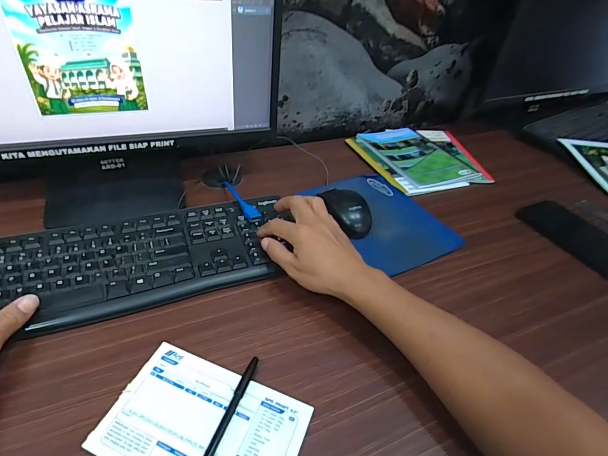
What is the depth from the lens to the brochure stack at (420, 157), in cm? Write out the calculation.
Opposite edges: (346, 140), (493, 182)
Real span across the line of sight ≈ 29.8 cm
Apparent span = √((493 − 346)² + (182 − 140)²) = 153 px
Focal length ≈ 360 px
Distance from the camera = focal length × real span / apparent span = 360 × 29.8 / 153 = 70.1 cm
